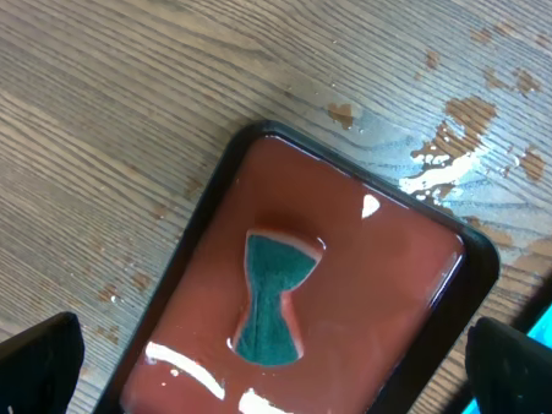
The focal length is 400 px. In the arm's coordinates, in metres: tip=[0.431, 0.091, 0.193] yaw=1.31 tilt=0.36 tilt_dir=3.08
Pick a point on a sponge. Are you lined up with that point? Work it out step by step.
Sponge: pixel (280, 255)
Spot straight below the gripper: (294, 214)
Offset right in the image: about -0.008 m
Offset up in the image: about -0.024 m
Image right, in the arm's axes = (cos(yaw), sin(yaw)) = (cos(1.31), sin(1.31)) = (0.258, 0.966)
Image up, in the arm's axes = (-sin(yaw), cos(yaw)) = (-0.966, 0.258)
Move = offset right * image right + offset up * image up = -0.008 * (0.258, 0.966) + (-0.024) * (-0.966, 0.258) = (0.021, -0.014) m
New position = tip + move = (0.431, 0.091) + (0.021, -0.014) = (0.452, 0.077) m
Length of the move = sqrt(0.021^2 + (-0.014)^2) = 0.025 m
Lined up (within 0.02 m)? 0.025 >= 0.02, so no
